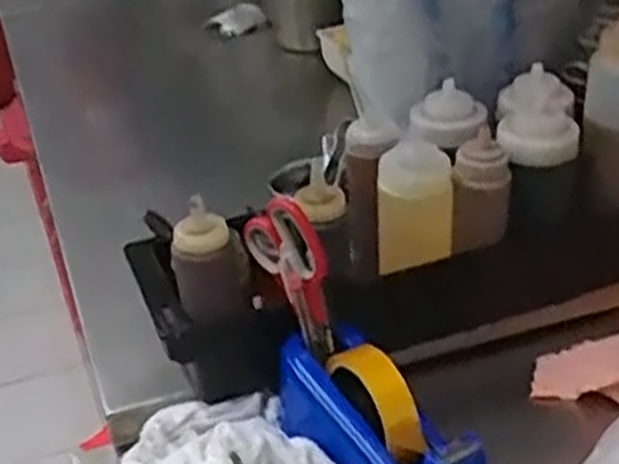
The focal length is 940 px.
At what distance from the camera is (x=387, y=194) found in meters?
0.789

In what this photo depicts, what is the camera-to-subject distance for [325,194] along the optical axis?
29.39 inches

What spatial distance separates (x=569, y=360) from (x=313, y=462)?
28.1cm

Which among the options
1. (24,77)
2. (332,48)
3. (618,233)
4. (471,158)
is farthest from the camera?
(24,77)

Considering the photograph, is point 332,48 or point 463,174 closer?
point 463,174

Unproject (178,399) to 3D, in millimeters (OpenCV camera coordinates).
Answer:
(-111, 142, 787)

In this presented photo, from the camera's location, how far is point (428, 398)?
0.818 metres

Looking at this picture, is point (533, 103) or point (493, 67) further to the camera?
point (493, 67)

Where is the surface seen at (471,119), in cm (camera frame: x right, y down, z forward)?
(14.4, -10.0, 84.8)

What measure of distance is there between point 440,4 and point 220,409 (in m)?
0.422

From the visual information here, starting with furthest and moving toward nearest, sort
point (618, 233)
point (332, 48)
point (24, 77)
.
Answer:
point (24, 77)
point (332, 48)
point (618, 233)

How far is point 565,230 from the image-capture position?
844 mm

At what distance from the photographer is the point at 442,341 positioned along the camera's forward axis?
33.05 inches

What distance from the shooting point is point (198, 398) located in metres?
0.773

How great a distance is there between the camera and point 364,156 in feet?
2.666

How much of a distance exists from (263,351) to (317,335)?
67 mm

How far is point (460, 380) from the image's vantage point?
846 millimetres

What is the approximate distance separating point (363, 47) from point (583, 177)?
9.06 inches

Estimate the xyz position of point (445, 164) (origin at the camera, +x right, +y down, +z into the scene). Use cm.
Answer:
(11.2, -5.6, 78.7)

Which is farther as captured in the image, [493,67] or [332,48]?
[332,48]

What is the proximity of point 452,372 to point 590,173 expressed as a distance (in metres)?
0.212

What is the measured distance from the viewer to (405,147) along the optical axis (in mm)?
783

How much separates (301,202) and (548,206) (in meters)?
0.231
